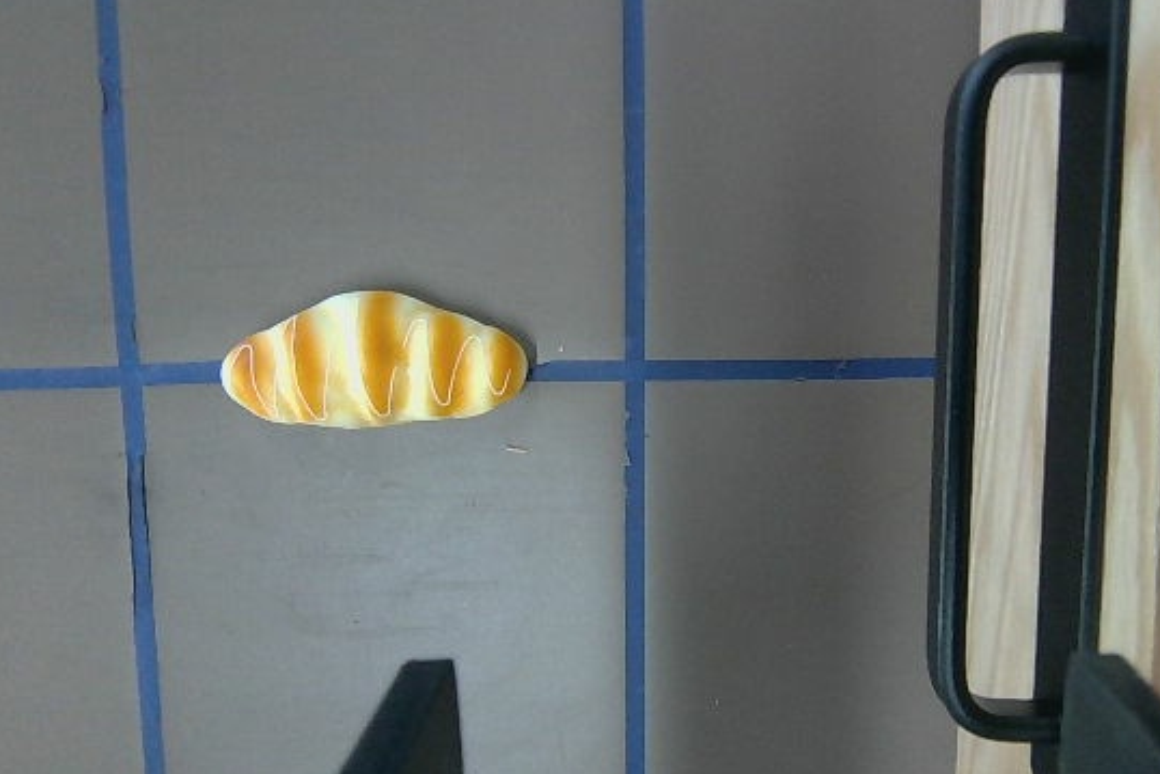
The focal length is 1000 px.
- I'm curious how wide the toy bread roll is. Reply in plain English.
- About 6.4 centimetres, judging by the image.
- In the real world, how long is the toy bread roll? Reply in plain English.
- It measures roughly 14.5 centimetres.
